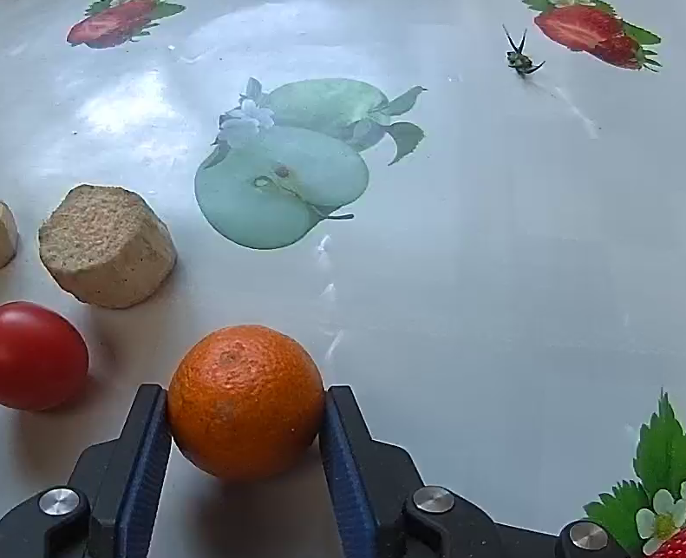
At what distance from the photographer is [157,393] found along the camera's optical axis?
109 millimetres

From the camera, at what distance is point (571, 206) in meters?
0.169

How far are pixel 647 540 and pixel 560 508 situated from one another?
0.028m

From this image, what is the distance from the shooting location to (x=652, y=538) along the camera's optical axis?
10.9 centimetres

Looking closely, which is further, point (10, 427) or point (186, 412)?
point (10, 427)

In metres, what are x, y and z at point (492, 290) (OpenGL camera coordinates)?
(0.044, -0.003, -0.153)

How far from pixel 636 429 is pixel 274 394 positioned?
0.321 ft

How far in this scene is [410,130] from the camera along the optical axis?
7.60 inches

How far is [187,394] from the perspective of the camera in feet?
0.358

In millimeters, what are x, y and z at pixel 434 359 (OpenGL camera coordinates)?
(25, -22, -142)

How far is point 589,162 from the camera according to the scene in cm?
18.0

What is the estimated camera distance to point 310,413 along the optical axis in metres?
0.113

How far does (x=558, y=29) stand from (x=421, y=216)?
0.148m

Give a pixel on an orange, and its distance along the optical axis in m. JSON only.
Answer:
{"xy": [244, 401], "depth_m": 0.106}

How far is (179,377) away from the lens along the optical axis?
4.45 inches

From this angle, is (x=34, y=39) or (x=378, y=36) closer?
(x=378, y=36)

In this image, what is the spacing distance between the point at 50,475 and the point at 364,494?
0.095m

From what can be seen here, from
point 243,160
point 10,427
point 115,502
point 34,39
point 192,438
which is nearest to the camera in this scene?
point 115,502
